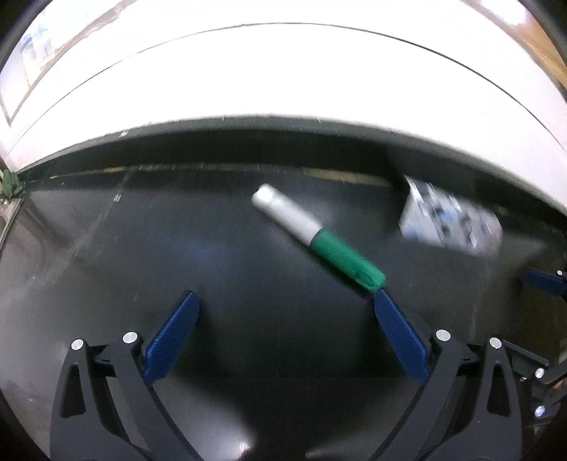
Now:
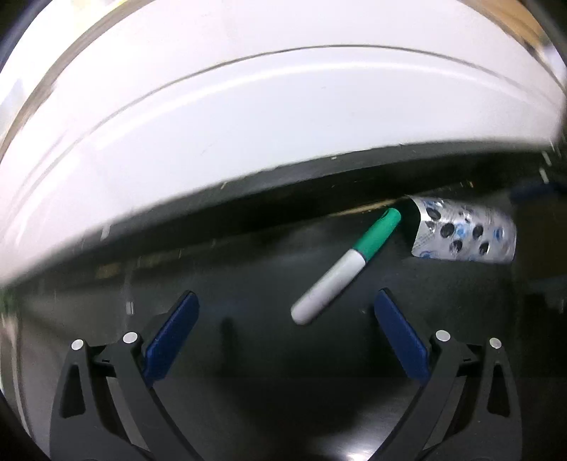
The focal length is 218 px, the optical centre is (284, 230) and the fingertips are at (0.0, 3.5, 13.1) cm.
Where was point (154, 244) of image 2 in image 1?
[157, 154]
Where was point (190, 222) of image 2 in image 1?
[188, 141]
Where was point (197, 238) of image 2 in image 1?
[191, 157]
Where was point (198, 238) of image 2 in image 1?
[191, 158]
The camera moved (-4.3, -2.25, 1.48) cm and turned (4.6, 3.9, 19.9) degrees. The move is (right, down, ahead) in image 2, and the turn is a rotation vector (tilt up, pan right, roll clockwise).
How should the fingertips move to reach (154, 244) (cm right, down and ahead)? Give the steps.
Match in image 1: (157, 154)
Lens distortion: too large to triangulate
Estimated depth ~ 14.9 cm
Right of the camera ~ -10.2 cm
Down from the camera ~ 1.1 cm
Offset = (right, down, depth) - fingertips = (-10.2, 1.1, 14.9) - (0.0, 3.5, 13.1) = (-10.2, -2.4, 1.8) cm
Would closing now pinch that exact spot? no
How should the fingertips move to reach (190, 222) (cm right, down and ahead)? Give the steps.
Match in image 1: (188, 141)
Lens distortion: too large to triangulate
Estimated depth ~ 13.9 cm
Right of the camera ~ -6.4 cm
Down from the camera ~ -0.5 cm
Offset = (right, down, depth) - fingertips = (-6.4, -0.5, 13.9) - (0.0, 3.5, 13.1) = (-6.4, -4.0, 0.8) cm
Would closing now pinch that exact spot? no
